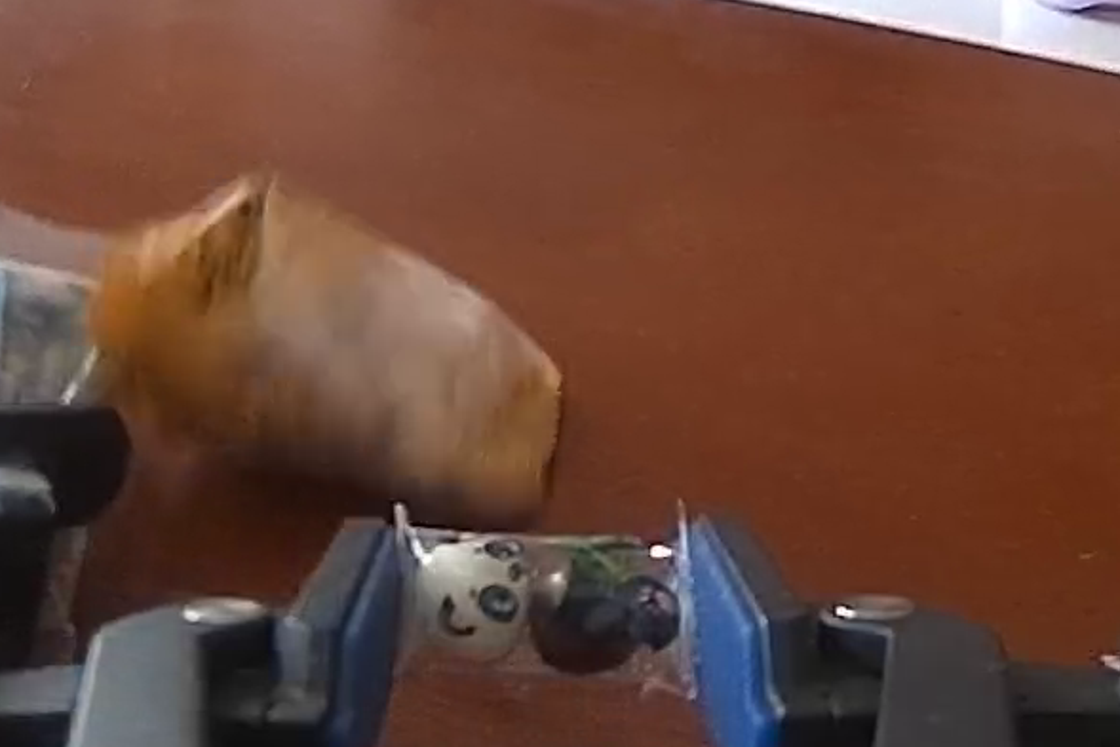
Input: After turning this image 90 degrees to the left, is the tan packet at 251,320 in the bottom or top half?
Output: bottom
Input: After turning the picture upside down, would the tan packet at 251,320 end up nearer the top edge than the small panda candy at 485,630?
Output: no
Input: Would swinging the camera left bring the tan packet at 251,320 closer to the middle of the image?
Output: yes
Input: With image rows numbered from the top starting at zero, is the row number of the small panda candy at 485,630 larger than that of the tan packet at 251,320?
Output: yes
